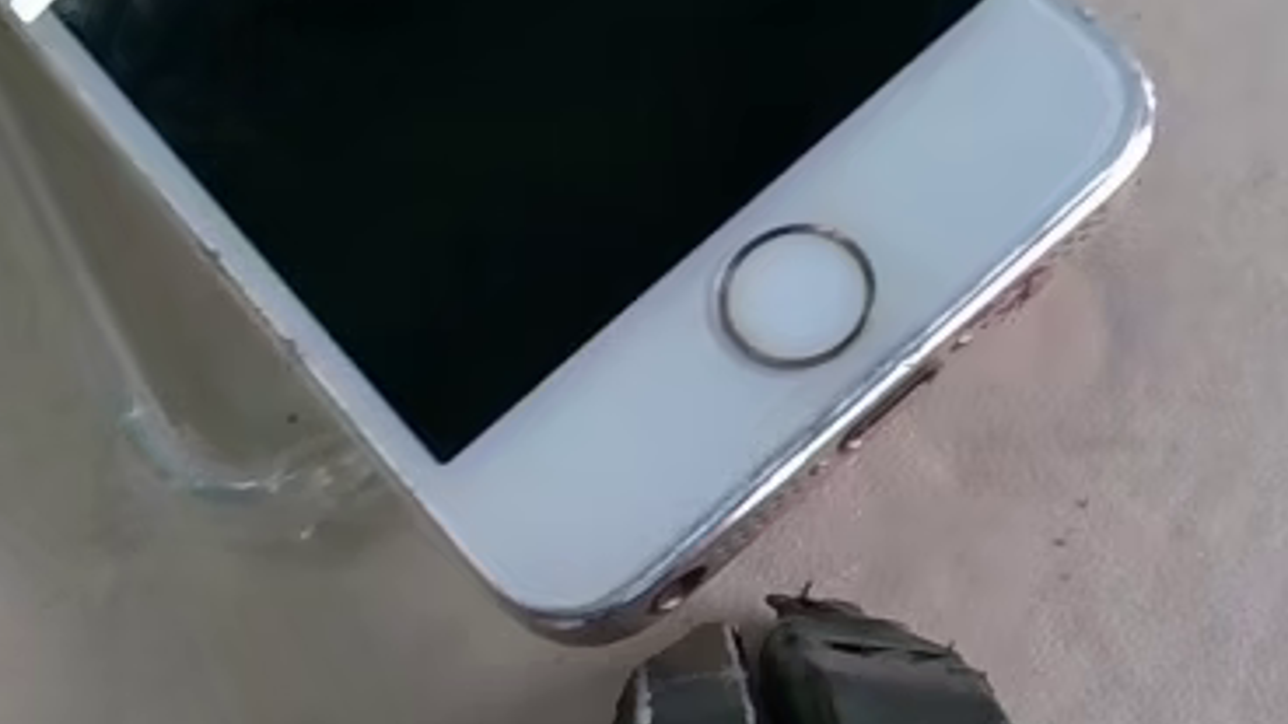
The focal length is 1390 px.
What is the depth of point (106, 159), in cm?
12.3
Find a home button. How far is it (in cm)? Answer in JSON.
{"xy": [796, 292], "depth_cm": 9.2}
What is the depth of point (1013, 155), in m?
0.092
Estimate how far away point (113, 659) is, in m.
0.108
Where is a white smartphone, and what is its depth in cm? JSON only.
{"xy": [617, 134], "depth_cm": 9.8}
